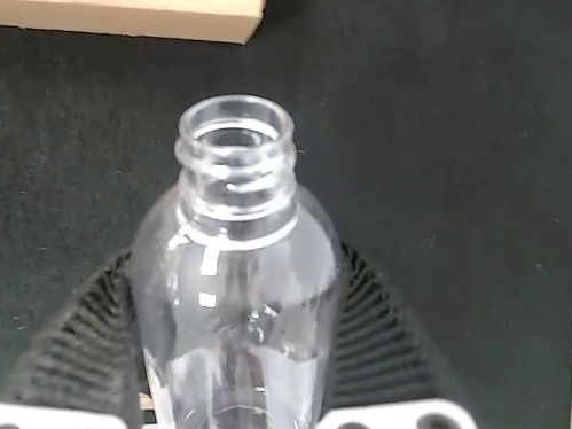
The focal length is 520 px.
Q1. Ranking the spot at <51, 34> and the spot at <449, 389> by distance from the camera, which comes out farther?
[1] the spot at <449, 389> [2] the spot at <51, 34>
A1. 2

Q2. Ranking the spot at <65, 277> and the spot at <484, 371> by distance from the camera, which comes out farther?
[1] the spot at <65, 277> [2] the spot at <484, 371>
A2. 2

Q3. Ranking the spot at <488, 39> and the spot at <108, 10> by distance from the camera, which comes out farther?
[1] the spot at <108, 10> [2] the spot at <488, 39>
A3. 2

Q4. What depth does the camera see the spot at <565, 13> at?
[1] 52.7 cm [2] 15.0 cm [3] 28.1 cm [4] 98.9 cm
A4. 3

